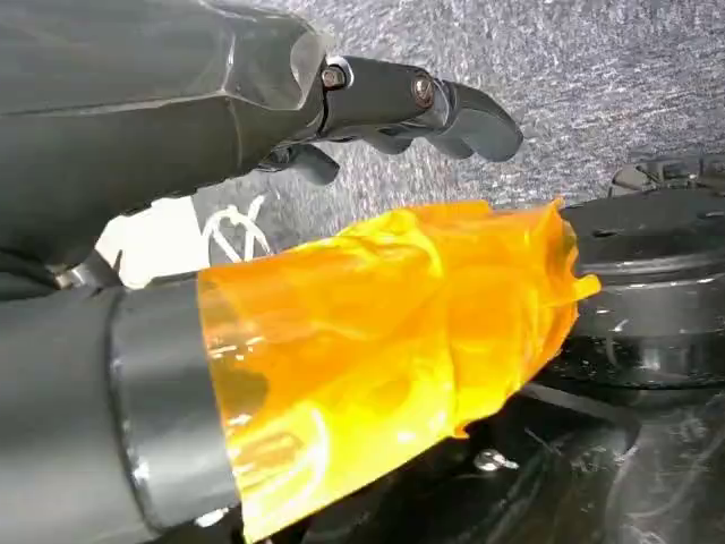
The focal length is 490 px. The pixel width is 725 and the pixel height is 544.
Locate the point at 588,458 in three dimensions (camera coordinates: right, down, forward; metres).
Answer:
(0.063, 0.052, 0.130)

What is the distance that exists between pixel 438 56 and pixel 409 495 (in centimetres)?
73.5

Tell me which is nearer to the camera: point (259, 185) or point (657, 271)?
point (657, 271)

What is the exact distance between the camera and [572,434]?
13.5 cm

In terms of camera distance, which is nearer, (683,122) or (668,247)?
(668,247)

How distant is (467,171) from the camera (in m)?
0.76

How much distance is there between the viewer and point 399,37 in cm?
77.0

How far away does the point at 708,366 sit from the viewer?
0.13m

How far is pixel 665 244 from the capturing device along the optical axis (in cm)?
13.8

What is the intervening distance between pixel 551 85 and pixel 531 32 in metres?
0.08

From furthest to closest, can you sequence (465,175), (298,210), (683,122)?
(298,210)
(465,175)
(683,122)

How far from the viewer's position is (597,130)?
62.4 centimetres

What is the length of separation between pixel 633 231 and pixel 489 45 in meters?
0.62

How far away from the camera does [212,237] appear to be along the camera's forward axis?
3.882ft

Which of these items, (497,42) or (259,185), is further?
(259,185)

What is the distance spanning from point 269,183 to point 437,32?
50.0 centimetres

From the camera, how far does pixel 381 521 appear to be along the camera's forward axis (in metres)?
0.11

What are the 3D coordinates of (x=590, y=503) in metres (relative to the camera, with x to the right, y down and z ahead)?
(0.064, 0.065, 0.131)

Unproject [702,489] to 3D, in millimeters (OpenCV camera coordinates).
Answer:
(97, 62, 130)

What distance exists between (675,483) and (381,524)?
8.6cm

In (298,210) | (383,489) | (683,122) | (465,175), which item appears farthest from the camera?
(298,210)

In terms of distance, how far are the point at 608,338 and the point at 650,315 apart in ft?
0.05

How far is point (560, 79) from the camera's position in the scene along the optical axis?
0.64 meters
